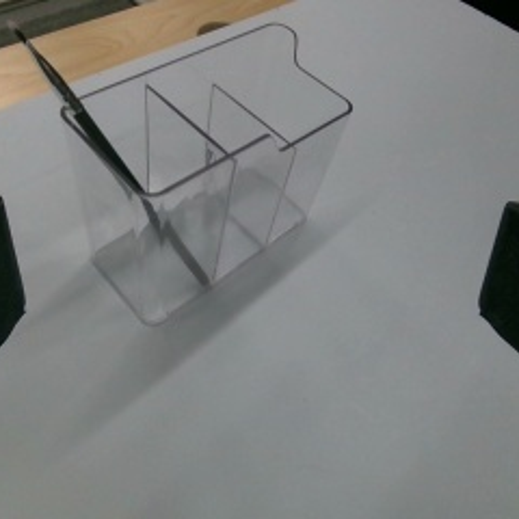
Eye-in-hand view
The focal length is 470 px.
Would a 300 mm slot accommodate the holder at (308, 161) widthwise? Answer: Yes.
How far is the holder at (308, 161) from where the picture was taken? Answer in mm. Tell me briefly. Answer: About 234 mm.
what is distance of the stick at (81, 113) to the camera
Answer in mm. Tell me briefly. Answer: It's roughly 187 mm from the lens.
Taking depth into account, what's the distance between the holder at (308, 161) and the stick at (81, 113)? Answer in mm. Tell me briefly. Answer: roughly 110 mm
